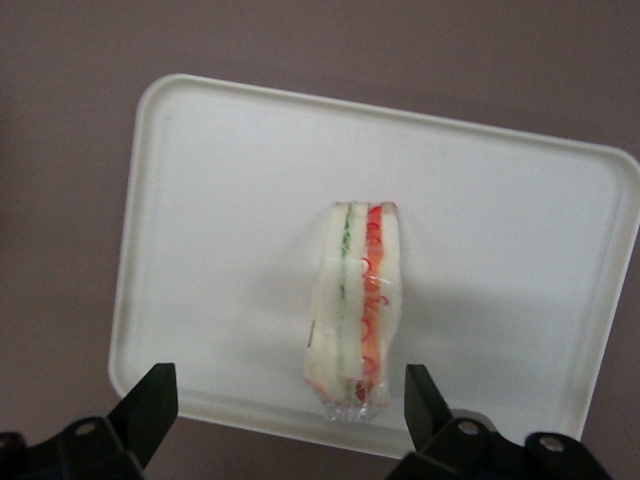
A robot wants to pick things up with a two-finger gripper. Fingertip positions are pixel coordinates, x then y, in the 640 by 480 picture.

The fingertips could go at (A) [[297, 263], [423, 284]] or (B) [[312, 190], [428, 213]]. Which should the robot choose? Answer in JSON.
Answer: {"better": "A", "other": "slips"}

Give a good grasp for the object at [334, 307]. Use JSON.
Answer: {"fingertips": [[298, 292], [413, 306]]}

